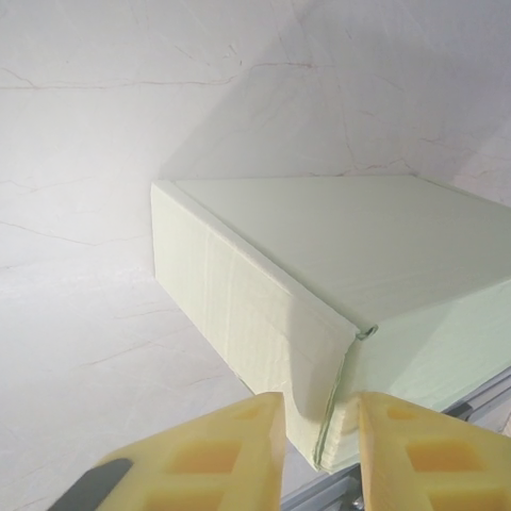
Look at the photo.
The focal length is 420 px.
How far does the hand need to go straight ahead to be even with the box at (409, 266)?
3.2cm
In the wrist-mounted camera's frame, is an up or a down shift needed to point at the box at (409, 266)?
up
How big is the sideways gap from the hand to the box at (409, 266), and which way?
2.4cm to the right
